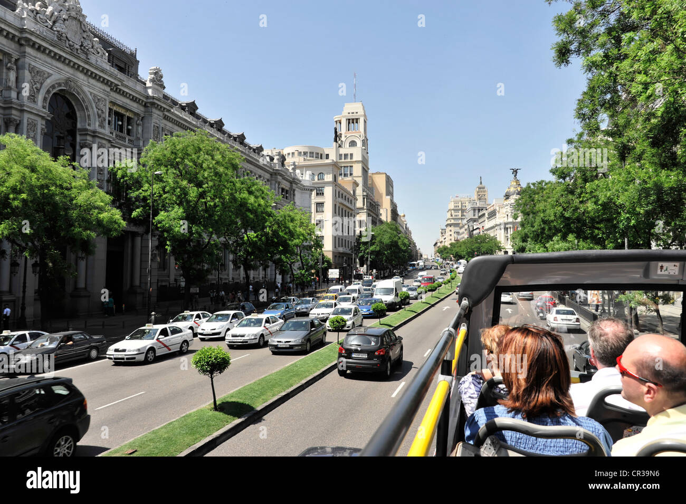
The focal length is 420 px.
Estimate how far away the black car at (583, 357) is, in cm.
423.4
